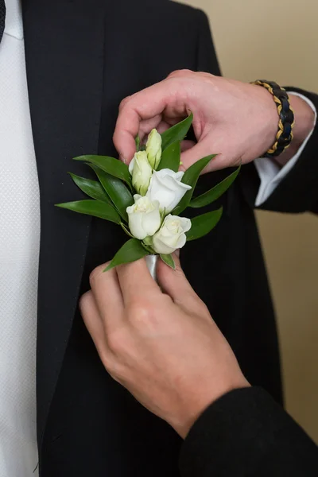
Operator: How wide should I open the fingers to get around the braided leather bracelet seen at x=283, y=118?
Robot: 1.3cm
Operator: Find the depth of the braided leather bracelet seen at x=283, y=118.
A. 89.9cm
B. 62.0cm
C. 130.5cm
D. 189.3cm
Robot: B. 62.0cm
Operator: Okay, and how long is the boutonniere seen at x=150, y=196?
A. 20.8cm
B. 12.9cm
Robot: B. 12.9cm
Operator: Estimate depth: the boutonniere seen at x=150, y=196.
A. 51.1cm
B. 98.7cm
Robot: A. 51.1cm
Operator: Find the distance between the braided leather bracelet seen at x=283, y=118 and the boutonniere seen at x=150, y=196.
A. 17.6cm
B. 35.5cm
Robot: A. 17.6cm
